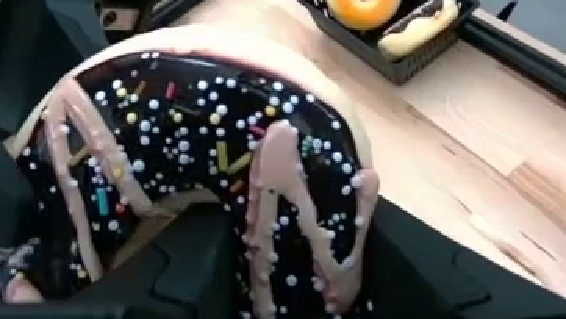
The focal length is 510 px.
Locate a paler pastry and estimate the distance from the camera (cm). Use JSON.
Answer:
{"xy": [424, 27], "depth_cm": 48.4}

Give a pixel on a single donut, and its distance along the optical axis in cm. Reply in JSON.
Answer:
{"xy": [194, 129], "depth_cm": 8.1}

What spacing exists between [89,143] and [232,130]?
0.081ft

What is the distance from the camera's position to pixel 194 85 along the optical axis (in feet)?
0.267

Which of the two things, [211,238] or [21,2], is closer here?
[211,238]

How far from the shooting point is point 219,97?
0.081 metres

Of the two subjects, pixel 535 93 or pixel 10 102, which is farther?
pixel 535 93

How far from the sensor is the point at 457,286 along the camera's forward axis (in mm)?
66

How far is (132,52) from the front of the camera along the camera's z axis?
0.287 ft

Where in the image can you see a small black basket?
[390, 27]

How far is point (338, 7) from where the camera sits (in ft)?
1.771

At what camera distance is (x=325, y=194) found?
0.081 metres

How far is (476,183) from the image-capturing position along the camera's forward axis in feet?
1.522

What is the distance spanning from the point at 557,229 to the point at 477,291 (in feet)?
1.359

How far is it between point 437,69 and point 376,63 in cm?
6.4

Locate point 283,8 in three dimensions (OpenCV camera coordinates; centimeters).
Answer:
(0.0, -19.2, 63.5)

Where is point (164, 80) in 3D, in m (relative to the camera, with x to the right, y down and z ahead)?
(-0.020, -0.013, 0.083)

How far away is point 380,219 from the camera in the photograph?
8.8 centimetres

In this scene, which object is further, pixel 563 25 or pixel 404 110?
pixel 563 25

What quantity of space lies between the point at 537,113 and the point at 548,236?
0.121 metres
